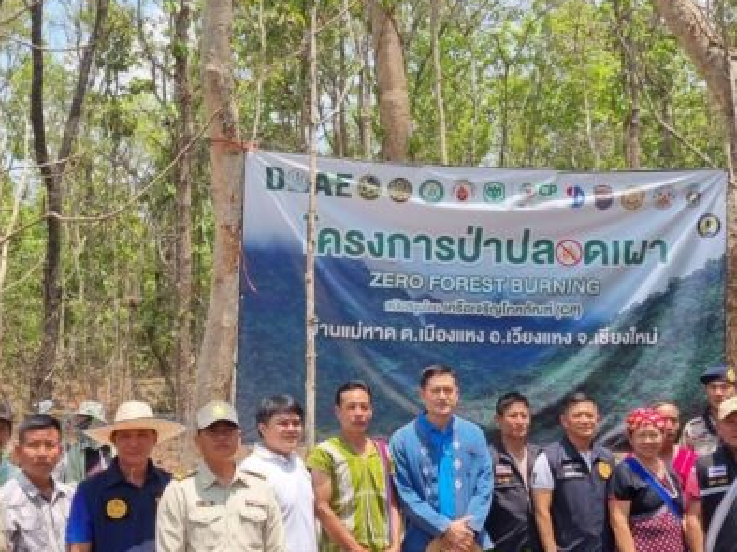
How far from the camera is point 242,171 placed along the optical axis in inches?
247

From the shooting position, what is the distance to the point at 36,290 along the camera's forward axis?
22.5 metres

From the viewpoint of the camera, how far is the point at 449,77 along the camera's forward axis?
2200 cm

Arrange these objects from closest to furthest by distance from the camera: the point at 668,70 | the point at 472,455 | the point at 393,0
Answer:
1. the point at 472,455
2. the point at 393,0
3. the point at 668,70

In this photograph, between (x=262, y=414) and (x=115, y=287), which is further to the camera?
(x=115, y=287)

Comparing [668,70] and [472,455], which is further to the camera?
[668,70]

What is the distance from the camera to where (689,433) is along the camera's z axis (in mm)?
5958

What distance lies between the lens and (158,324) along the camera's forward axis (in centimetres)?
1791

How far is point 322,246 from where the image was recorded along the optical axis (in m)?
6.39

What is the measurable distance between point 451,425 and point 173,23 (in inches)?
363

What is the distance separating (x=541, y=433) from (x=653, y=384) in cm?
75

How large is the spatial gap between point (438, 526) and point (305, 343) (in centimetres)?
155

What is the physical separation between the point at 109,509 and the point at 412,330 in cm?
264

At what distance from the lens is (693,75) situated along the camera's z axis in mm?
20571

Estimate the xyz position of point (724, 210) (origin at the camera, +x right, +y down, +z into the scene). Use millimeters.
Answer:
(2216, -404, 6724)

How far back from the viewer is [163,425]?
440 cm

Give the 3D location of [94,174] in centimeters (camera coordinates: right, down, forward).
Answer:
(-521, -191, 2063)

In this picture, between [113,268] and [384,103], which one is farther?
[113,268]

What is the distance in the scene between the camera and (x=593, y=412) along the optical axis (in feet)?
17.5

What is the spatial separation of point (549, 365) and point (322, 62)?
1227 centimetres

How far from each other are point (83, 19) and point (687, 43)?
10.3 metres

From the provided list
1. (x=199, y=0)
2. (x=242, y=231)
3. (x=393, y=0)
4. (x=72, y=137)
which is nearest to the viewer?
(x=242, y=231)

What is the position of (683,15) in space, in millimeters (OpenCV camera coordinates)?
(1972, -1622, 6834)
